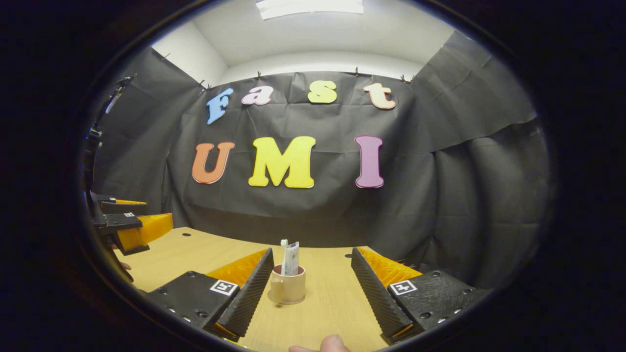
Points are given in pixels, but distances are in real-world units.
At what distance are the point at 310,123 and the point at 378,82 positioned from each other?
0.711 m

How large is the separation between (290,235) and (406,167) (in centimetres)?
73.9

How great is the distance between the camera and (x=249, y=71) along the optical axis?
1.116 meters

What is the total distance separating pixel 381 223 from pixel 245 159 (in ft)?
2.726

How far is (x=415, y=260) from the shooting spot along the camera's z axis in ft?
2.084

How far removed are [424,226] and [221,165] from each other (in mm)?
1225

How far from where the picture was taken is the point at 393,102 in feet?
2.777

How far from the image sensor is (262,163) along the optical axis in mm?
800

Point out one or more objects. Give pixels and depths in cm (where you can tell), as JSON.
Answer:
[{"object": "beige cup", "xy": [287, 289], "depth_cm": 25.5}, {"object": "light wooden table", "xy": [338, 303]}, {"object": "toothpaste tube", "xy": [291, 258], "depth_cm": 30.0}]

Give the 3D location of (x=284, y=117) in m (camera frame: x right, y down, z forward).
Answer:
(-0.182, -0.441, 0.883)

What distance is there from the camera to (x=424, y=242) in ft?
2.098

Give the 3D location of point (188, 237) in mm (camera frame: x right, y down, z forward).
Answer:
(-698, 357, 596)

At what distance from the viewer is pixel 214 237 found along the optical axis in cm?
70.0

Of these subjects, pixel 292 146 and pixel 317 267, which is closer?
pixel 317 267

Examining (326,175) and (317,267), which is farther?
(326,175)

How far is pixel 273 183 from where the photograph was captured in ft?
2.525

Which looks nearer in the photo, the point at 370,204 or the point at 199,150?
the point at 370,204

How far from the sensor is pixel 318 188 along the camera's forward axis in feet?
2.441
